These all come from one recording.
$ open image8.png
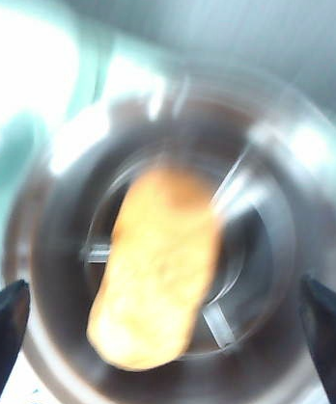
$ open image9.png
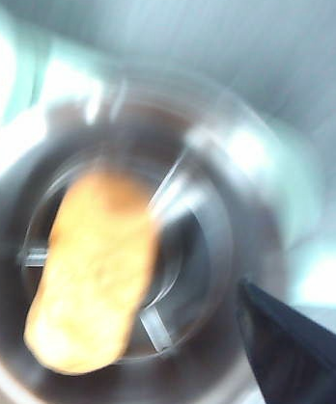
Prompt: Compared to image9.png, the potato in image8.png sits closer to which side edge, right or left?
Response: Right

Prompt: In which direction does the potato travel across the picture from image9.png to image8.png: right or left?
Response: Right

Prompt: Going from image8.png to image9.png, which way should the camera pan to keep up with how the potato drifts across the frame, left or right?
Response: Left

